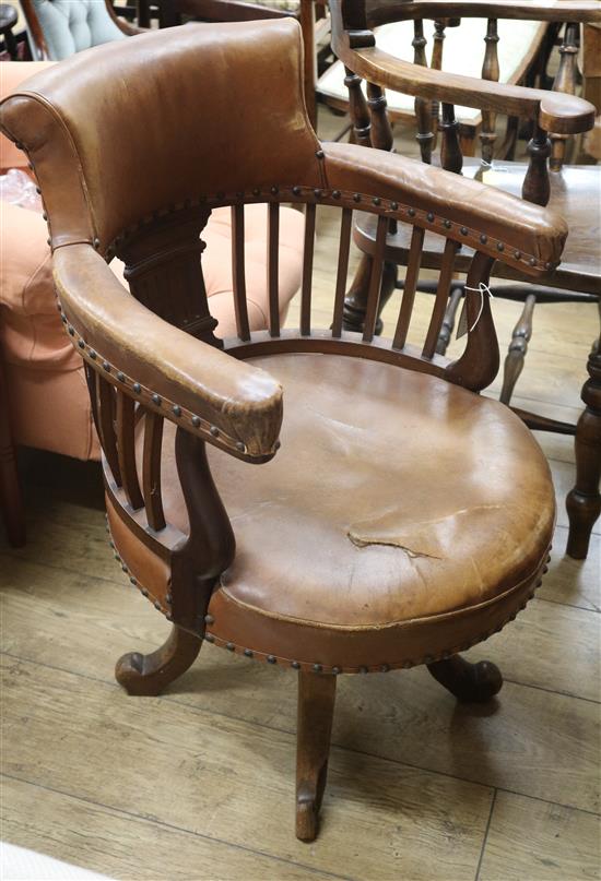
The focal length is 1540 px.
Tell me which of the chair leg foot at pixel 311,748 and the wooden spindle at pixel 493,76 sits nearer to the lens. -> the chair leg foot
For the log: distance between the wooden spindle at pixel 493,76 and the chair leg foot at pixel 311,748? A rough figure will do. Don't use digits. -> four feet
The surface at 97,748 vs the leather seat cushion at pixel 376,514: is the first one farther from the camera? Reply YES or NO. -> YES
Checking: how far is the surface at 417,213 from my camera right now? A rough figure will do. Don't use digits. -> six feet
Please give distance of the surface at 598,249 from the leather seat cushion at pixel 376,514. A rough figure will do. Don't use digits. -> two feet
